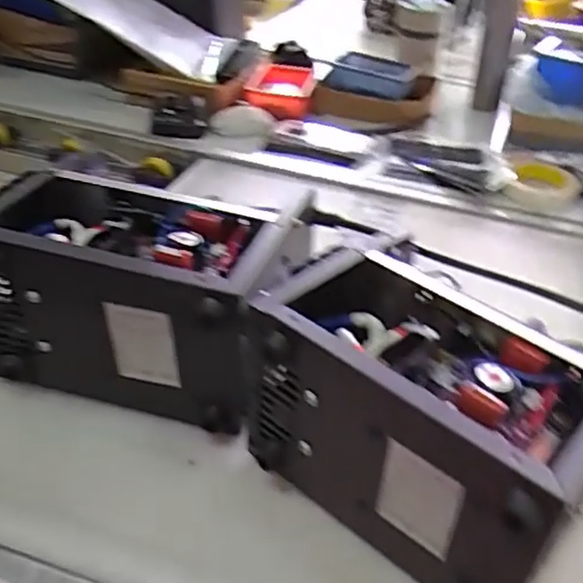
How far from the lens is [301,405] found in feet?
1.437

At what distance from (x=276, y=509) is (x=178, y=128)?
652mm

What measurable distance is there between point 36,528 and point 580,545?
15.53 inches

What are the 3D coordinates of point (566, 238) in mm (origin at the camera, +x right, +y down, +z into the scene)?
(356, -68, 782)

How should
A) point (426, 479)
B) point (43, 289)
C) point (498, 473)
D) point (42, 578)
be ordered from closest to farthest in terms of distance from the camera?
point (498, 473)
point (426, 479)
point (42, 578)
point (43, 289)

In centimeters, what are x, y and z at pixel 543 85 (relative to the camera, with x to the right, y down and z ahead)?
(39.9, -32.6, 95.8)

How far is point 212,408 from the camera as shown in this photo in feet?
1.695

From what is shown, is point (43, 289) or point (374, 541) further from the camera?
point (43, 289)

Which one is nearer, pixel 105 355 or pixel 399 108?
pixel 105 355

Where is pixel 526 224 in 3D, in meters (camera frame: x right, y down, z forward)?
(0.313, -0.089, 0.809)

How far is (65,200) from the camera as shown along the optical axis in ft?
1.871

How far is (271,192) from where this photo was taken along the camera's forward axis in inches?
35.19

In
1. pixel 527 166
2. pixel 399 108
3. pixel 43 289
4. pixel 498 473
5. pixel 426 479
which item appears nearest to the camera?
pixel 498 473

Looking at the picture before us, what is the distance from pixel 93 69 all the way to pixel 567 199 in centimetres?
77.9

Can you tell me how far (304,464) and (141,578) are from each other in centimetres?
13.1

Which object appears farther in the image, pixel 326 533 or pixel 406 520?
pixel 326 533

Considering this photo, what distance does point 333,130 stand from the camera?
3.243 feet

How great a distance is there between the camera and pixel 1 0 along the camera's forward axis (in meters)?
1.069

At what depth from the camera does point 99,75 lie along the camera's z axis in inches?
41.94

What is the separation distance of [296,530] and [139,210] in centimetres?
29.0

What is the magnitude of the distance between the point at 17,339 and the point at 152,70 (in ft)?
1.992

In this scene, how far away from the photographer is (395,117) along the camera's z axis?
1.020 meters

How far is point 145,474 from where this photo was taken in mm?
501
